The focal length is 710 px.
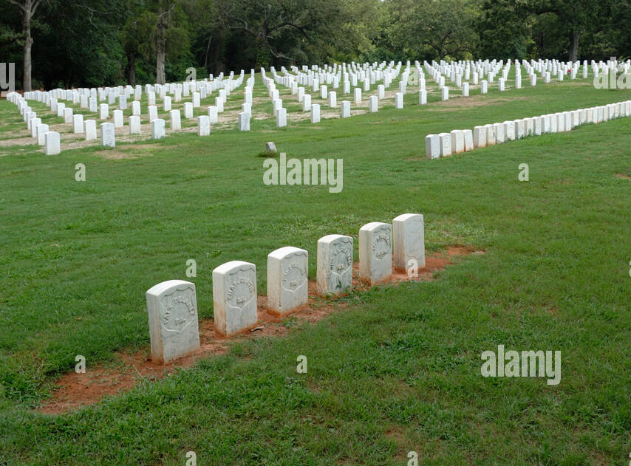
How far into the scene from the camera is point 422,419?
178 inches

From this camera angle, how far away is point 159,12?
145 feet

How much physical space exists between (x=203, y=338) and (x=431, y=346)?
1.90 meters

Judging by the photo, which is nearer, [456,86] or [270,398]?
[270,398]

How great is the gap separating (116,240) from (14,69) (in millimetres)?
43880

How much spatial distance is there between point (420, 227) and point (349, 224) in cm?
184

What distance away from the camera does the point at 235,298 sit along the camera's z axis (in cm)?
603

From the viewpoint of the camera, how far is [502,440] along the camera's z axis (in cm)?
428

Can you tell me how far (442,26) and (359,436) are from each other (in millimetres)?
62329

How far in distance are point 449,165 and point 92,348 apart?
9.04 meters

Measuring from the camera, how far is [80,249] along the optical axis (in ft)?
27.5

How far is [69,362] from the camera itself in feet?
17.8

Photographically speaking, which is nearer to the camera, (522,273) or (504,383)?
(504,383)

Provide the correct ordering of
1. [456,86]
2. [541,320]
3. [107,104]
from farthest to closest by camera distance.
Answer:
1. [456,86]
2. [107,104]
3. [541,320]

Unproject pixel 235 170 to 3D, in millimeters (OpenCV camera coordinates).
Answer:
(-1609, -1246, 14219)

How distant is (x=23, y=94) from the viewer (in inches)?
1575

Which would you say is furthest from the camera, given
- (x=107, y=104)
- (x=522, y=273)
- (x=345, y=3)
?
(x=345, y=3)

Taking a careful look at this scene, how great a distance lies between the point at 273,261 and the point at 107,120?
2011cm

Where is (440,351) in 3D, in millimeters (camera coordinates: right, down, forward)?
(947, 898, 5479)

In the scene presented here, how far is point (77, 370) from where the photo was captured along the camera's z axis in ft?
17.7

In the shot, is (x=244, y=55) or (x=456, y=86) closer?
(x=456, y=86)

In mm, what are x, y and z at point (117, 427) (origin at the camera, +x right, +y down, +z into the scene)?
(-1225, 1202, 4435)

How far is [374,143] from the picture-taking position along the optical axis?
17.1 m
